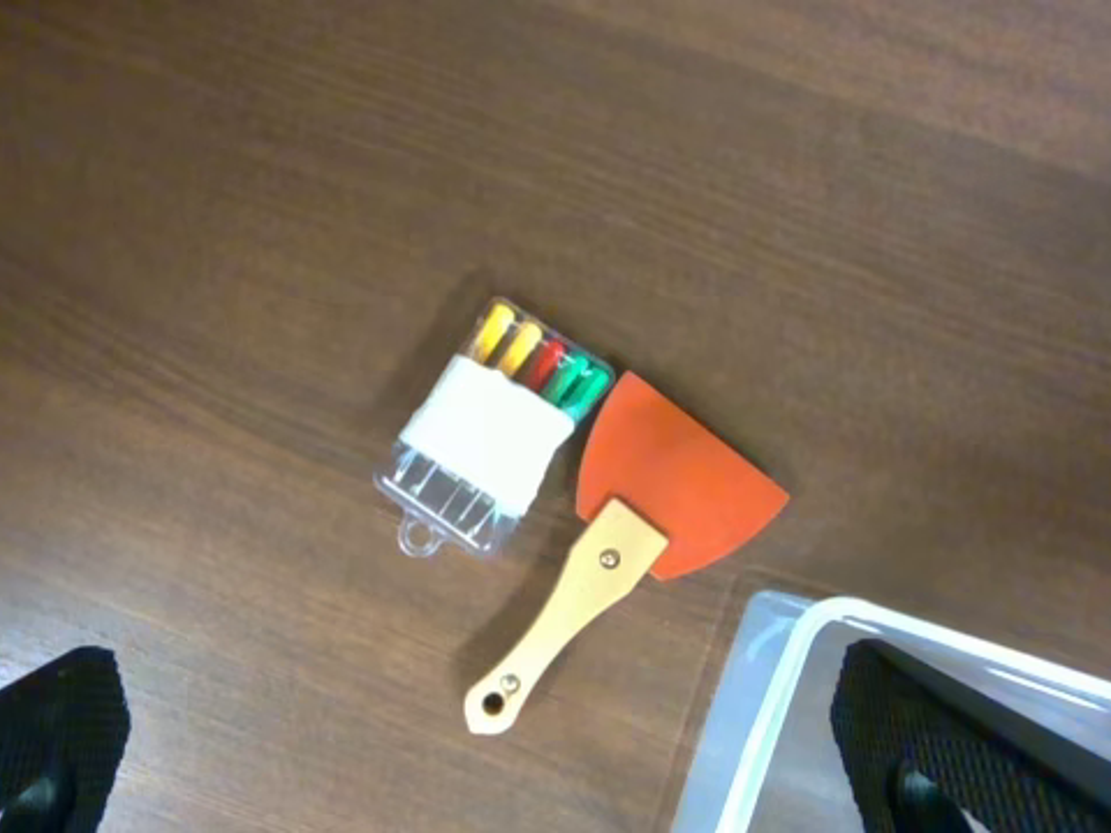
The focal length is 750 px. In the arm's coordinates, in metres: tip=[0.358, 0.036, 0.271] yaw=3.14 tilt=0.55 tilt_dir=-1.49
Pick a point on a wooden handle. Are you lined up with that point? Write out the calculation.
Wooden handle: at (619, 544)
Going straight down, the gripper lands at: (513, 540)
Gap right in the picture ≈ 0.051 m
Gap up in the picture ≈ -0.001 m
Picture right, in the arm's axes = (cos(yaw), sin(yaw)) = (cos(3.14), sin(3.14)) = (-1.000, 0.002)
Picture up, in the arm's axes = (-sin(yaw), cos(yaw)) = (-0.002, -1.000)
Move = gap right · picture right + gap up · picture up = 0.051 · (-1.000, 0.002) + (-0.001) · (-0.002, -1.000) = (-0.051, 0.001) m
Target = tip + move = (0.358, 0.036) + (-0.051, 0.001) = (0.307, 0.037) m
Length of the move = √((-0.051)² + 0.001²) = 0.051 m
Lined up (within 0.02 m)? 0.051 ≥ 0.02, so no
